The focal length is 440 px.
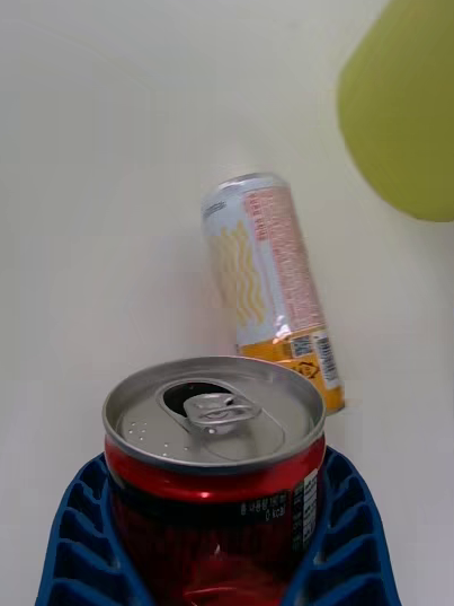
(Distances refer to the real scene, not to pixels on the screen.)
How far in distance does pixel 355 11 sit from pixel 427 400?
0.978 feet

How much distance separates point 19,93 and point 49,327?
137mm

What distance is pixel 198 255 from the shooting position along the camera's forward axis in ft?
0.888

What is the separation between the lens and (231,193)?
0.766 ft

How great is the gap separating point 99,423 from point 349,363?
163mm

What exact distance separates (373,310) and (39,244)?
0.714ft

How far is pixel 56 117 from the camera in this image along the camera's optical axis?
0.839ft

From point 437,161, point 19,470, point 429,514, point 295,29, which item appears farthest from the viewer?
point 295,29

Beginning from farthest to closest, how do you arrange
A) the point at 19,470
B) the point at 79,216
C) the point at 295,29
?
the point at 295,29 → the point at 79,216 → the point at 19,470

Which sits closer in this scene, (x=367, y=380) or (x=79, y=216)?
(x=79, y=216)

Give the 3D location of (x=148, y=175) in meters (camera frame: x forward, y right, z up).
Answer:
(0.268, -0.048, 0.077)

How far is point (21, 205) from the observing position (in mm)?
242

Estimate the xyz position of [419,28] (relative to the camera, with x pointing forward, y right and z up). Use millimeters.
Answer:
(241, 104, 148)

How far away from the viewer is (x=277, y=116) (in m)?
0.306

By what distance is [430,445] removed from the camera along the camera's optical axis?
12.01 inches

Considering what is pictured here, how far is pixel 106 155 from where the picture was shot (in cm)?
26.2

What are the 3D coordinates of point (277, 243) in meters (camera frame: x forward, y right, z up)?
(0.230, 0.026, 0.031)

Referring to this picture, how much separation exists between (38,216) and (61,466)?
136 millimetres

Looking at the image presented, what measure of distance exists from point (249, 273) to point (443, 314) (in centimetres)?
17.7

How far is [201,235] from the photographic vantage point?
273 millimetres

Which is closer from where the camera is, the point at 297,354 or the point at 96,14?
the point at 297,354

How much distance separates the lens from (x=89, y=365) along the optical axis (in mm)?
240

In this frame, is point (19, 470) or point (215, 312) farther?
point (215, 312)
